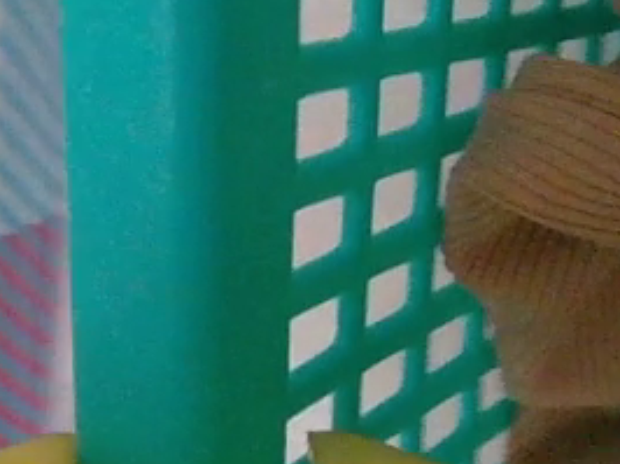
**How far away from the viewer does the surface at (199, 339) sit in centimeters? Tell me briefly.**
Close to 7.9 cm.

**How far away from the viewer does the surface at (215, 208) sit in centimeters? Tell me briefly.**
Close to 7.6 cm.

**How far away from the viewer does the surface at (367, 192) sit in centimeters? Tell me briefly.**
Close to 10.8 cm.

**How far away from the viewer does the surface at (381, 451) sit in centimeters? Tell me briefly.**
Close to 8.8 cm.

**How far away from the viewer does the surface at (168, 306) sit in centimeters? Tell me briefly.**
Close to 7.8 cm.

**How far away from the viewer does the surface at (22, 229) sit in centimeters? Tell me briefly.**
Close to 27.5 cm.

